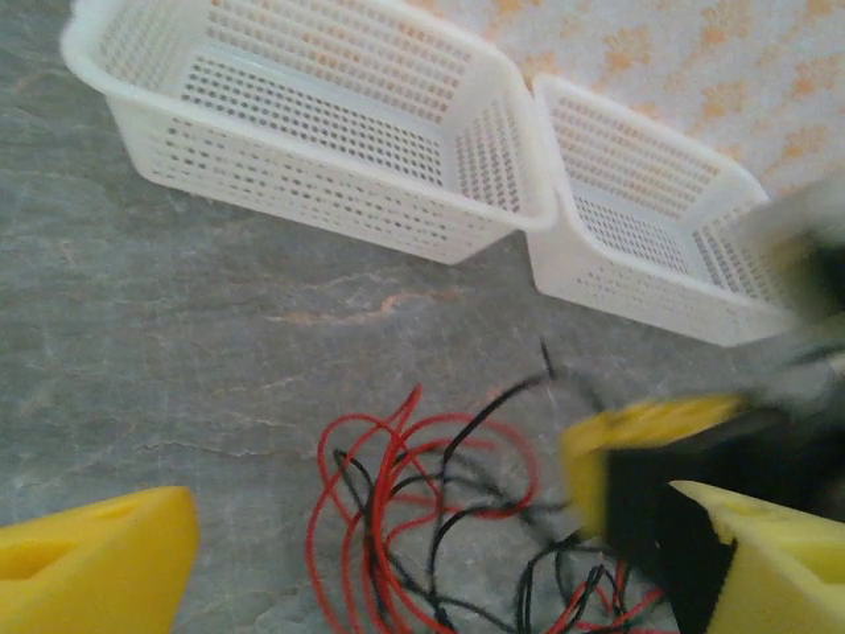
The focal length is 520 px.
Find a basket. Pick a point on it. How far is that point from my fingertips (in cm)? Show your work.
Where the fingertips would meet: at (422, 510), depth ~ 9.4 cm
Basket: at (362, 119), depth ~ 53.7 cm
Forward = object depth - fingertip depth = 53.7 - 9.4 = 44.3 cm
Right of the fingertips ~ -5.7 cm
Down from the fingertips ~ -24.1 cm
Distance = sqrt(forward**2 + right**2 + down**2) = sqrt(44.3**2 + (-5.7)**2 + (-24.1)**2) = 50.8 cm
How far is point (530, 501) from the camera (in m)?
0.38
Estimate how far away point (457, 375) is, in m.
0.42
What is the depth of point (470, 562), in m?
0.34
